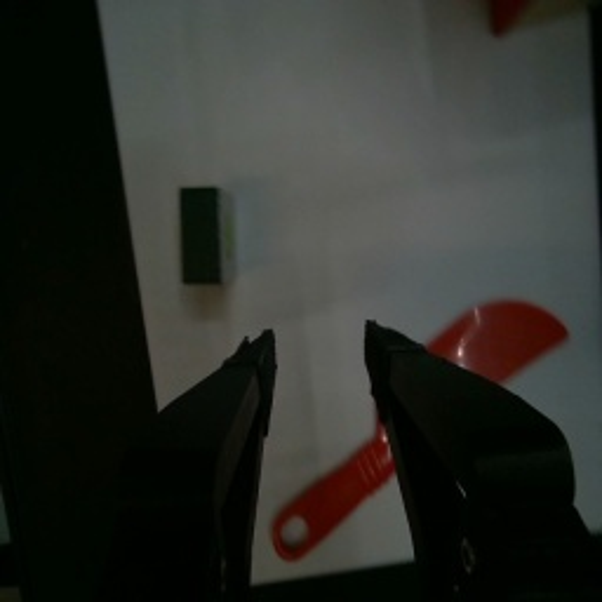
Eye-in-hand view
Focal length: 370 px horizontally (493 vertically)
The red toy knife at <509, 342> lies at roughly 214 millimetres from the camera.
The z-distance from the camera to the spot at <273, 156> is 209 millimetres.
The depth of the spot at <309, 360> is 219 millimetres.
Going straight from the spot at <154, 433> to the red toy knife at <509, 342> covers 204 millimetres.
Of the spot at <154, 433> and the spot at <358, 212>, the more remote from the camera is the spot at <358, 212>.
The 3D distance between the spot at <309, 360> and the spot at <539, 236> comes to 143 millimetres.
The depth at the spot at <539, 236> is 209 millimetres.
